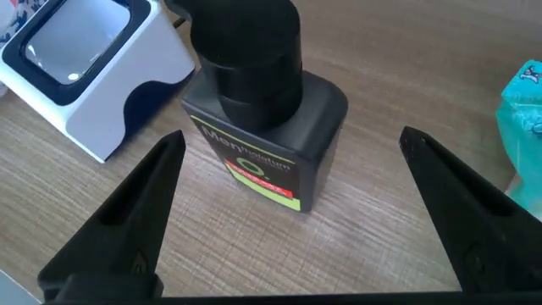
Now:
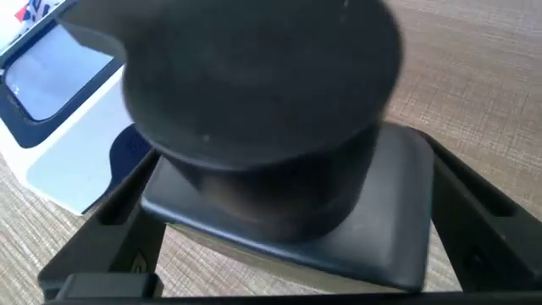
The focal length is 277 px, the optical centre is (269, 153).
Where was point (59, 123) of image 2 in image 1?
[87, 85]
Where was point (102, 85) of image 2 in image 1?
[116, 54]
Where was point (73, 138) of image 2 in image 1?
[97, 96]
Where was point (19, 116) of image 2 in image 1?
[50, 82]
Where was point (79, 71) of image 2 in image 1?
[91, 44]
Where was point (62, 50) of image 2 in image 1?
[71, 27]
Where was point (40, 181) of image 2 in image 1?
[75, 132]
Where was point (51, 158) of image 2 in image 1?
[82, 113]
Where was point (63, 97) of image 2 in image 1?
[83, 65]
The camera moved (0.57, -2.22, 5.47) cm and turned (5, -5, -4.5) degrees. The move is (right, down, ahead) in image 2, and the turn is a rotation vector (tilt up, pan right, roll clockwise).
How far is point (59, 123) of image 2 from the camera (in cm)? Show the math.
Match in image 1: (87, 85)
Lens distortion: small
Without the rotation = (87, 85) rotated by (-5, 5, 4.5) degrees = (127, 101)
Disparity in x = 127 - 59 = 68 px
Pixels from centre = 127 - 269 = -142 px
Depth = (focal length * move right - pixels from centre * move ahead) / disparity = (277 * 0.57 - (-142) * 5.47) / 68 = (157.89 - (-776.74)) / 68 = 934.63 / 68 = 13.7 cm
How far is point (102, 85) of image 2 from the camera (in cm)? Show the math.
Match in image 1: (116, 54)
Lens distortion: small
Without the rotation = (116, 54) rotated by (-5, 5, 4.5) degrees = (156, 74)
Disparity in x = 156 - 102 = 54 px
Pixels from centre = 156 - 269 = -113 px
Depth = (focal length * move right - pixels from centre * move ahead) / disparity = (277 * 0.57 - (-113) * 5.47) / 54 = (157.89 - (-618.11)) / 54 = 776 / 54 = 14.4 cm
